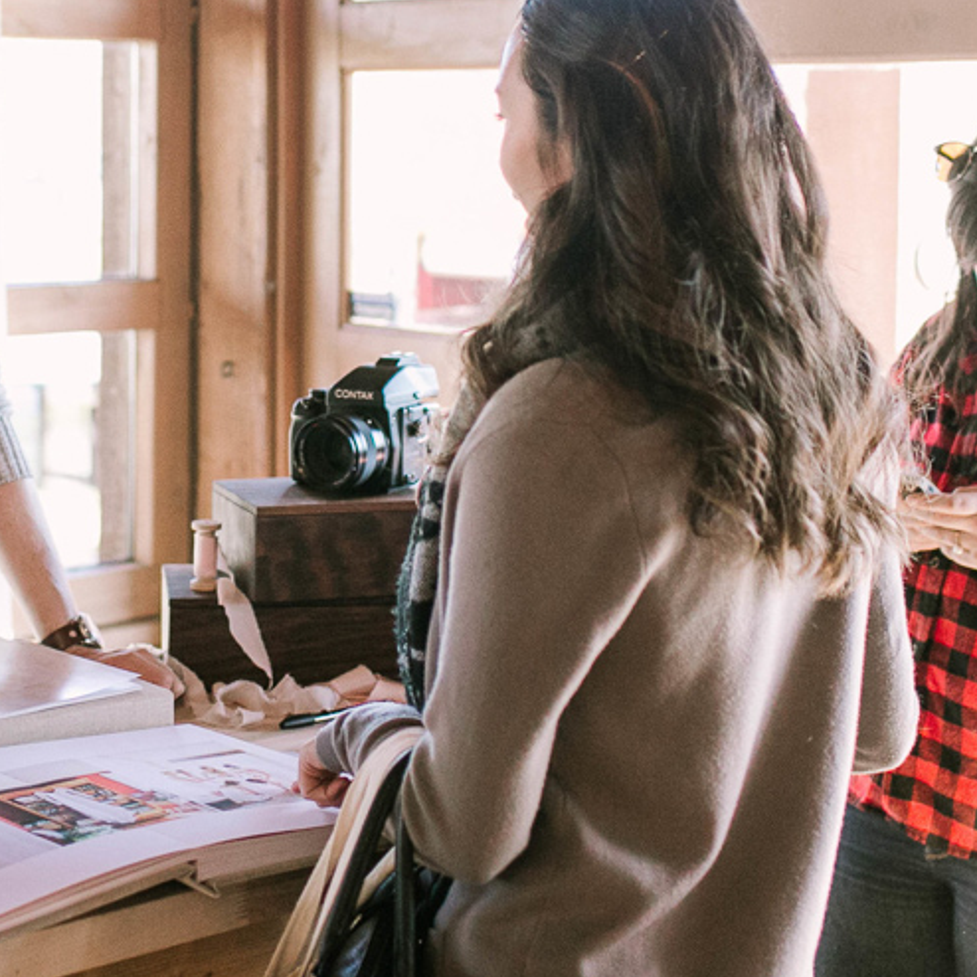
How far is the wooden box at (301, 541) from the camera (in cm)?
204.1
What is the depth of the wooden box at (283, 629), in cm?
202.3
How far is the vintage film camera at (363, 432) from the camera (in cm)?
213.7
